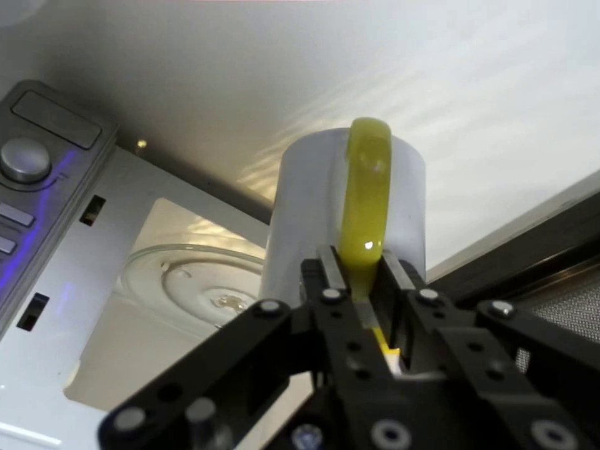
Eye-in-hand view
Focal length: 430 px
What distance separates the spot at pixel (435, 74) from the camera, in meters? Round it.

Around 0.28 m.

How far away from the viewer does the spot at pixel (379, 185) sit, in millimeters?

Around 158 mm.

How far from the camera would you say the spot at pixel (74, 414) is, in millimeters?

Around 266 mm.

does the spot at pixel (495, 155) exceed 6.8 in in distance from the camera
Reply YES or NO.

YES.

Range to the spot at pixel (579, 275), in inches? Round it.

Around 13 in.

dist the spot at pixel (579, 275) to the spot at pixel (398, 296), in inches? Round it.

Around 10 in.

